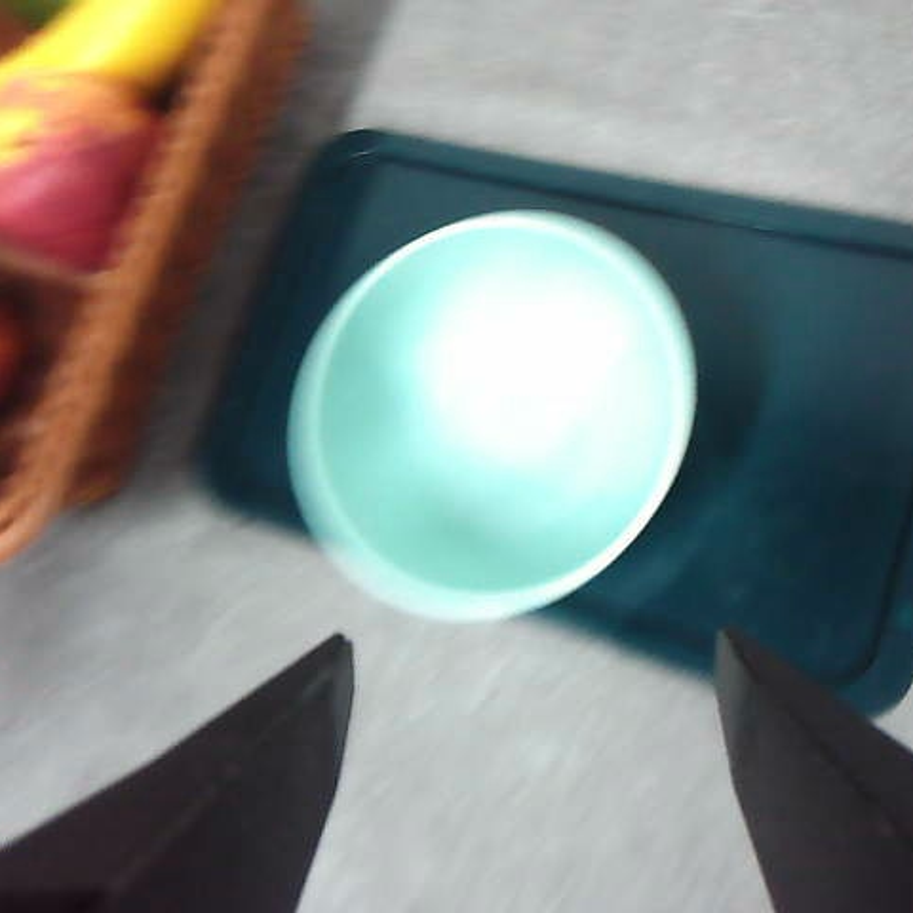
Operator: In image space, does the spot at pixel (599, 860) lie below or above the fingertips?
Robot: Below.
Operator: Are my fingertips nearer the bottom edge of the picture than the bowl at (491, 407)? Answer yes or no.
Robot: Yes.
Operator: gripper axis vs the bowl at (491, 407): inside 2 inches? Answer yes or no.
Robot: Yes.
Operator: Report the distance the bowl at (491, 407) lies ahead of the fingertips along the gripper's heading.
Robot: 0.20 meters.
